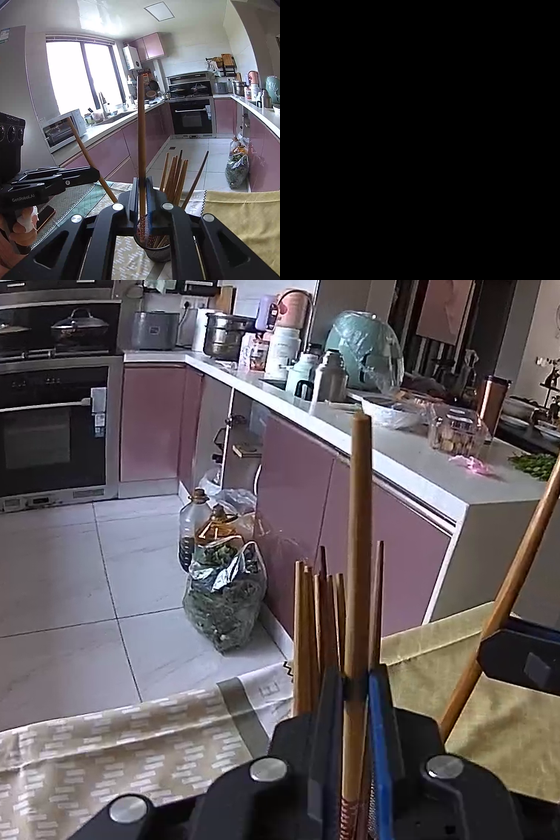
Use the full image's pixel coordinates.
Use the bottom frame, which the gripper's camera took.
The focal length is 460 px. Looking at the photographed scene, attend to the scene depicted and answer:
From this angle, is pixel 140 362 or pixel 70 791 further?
pixel 140 362

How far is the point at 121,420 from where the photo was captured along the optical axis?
2229 mm

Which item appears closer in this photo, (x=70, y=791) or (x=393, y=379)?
(x=70, y=791)

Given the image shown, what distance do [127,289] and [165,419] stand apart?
0.893 m

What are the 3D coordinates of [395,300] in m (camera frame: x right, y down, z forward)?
(0.843, -2.069, 3.102)

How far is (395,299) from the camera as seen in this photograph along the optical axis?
10.177 feet

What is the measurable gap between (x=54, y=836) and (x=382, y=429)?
1084 mm

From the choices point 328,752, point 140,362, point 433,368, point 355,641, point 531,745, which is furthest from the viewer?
point 433,368

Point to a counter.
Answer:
(422, 447)

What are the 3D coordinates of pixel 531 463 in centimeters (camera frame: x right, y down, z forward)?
(62.2, -24.6, 100.0)

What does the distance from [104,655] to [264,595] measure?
0.603 m

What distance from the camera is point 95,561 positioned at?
1.902 metres

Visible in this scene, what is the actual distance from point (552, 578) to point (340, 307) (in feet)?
4.536

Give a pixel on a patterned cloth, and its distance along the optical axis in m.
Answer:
[54,788], 0.294 m

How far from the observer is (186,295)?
8.020ft

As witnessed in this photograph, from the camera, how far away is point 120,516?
2285 mm

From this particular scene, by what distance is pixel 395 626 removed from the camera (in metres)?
0.933

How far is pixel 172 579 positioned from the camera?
187.1cm

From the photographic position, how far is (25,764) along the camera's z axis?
0.305m
